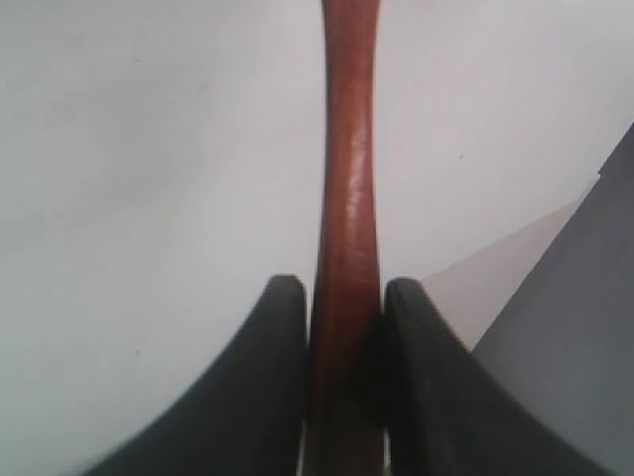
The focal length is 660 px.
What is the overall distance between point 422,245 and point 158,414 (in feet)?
0.729

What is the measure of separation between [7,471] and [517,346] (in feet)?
3.177

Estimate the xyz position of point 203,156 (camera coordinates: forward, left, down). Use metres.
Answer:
(0.296, 0.050, -0.036)

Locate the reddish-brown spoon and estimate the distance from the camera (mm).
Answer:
(350,87), 101 mm

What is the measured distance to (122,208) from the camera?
0.292 m

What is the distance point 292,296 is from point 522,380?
1167 mm

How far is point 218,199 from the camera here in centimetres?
32.6

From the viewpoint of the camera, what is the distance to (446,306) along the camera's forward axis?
0.658 metres

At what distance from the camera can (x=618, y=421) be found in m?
1.082

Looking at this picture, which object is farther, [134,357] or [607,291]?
[607,291]

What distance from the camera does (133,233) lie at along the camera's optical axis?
30.9cm

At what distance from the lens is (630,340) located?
41.94 inches

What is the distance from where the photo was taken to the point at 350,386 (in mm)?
110

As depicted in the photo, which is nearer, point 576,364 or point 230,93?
point 230,93

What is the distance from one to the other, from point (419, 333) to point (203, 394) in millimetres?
32

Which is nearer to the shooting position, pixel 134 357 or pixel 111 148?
pixel 111 148

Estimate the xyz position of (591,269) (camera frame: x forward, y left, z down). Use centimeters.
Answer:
(110.6, -45.7, 5.3)

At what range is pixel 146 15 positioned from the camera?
22.7cm
